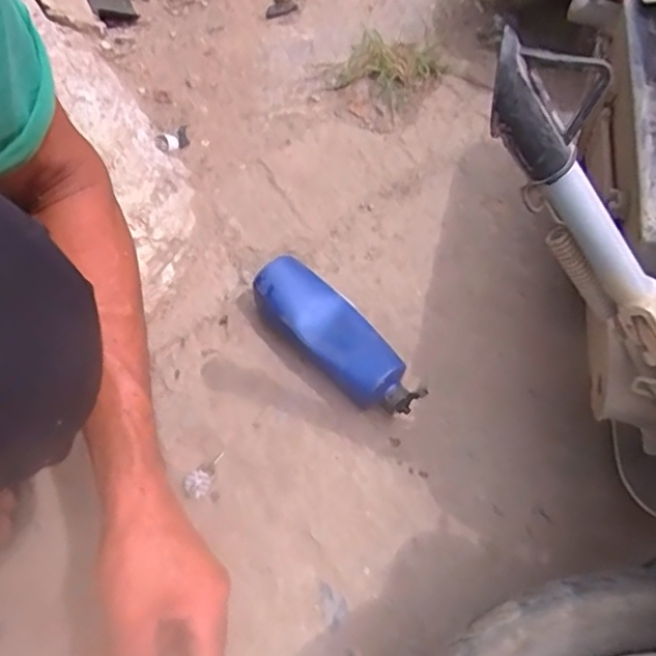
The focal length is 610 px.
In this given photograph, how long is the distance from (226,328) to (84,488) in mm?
214

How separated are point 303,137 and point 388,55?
7.39 inches

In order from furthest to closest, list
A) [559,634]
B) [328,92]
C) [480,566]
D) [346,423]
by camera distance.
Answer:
[328,92]
[346,423]
[480,566]
[559,634]

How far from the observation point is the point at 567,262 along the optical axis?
13.87 inches

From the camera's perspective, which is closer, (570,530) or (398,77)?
(570,530)

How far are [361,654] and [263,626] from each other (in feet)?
0.279

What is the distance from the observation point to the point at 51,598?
514mm

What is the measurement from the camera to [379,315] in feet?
2.248

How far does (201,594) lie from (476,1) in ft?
3.409

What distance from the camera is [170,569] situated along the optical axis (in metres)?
0.379

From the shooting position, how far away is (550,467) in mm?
593

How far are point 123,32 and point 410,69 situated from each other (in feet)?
1.334

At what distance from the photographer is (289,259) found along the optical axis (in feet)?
2.119

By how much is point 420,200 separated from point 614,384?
1.335ft

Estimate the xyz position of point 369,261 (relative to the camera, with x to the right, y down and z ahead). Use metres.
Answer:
(0.049, -0.078, 0.723)

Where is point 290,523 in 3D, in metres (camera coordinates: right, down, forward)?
(-0.034, 0.180, 0.561)

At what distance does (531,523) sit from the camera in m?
0.565

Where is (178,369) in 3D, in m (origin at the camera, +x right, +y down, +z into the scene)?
(-0.156, 0.043, 0.643)

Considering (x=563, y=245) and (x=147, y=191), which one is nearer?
(x=563, y=245)

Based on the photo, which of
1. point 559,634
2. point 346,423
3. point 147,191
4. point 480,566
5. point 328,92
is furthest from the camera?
point 328,92

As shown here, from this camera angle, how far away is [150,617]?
1.202 feet

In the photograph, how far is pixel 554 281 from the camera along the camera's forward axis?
28.04 inches
